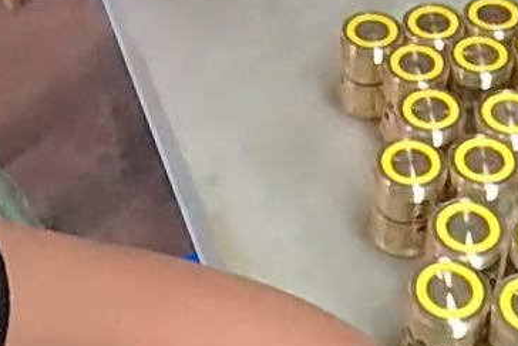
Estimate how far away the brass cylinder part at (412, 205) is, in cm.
48.3
